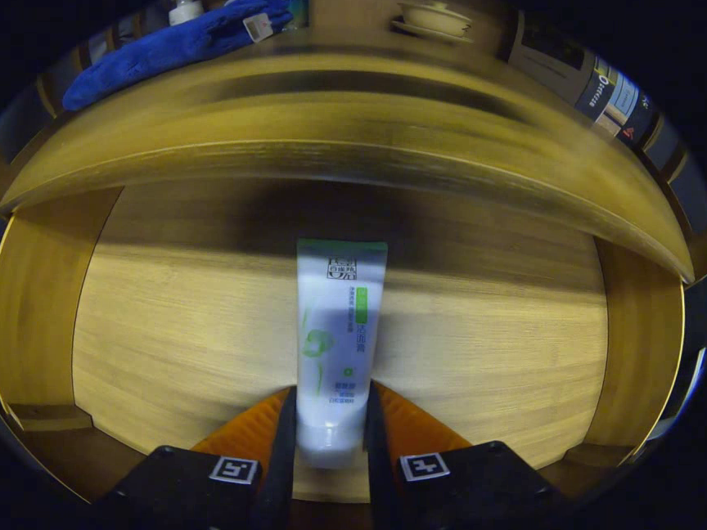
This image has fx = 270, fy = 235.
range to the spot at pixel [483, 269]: 169 millimetres.
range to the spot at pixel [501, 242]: 177 millimetres.
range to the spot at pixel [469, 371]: 149 millimetres.
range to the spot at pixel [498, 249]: 175 millimetres.
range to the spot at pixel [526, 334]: 159 millimetres.
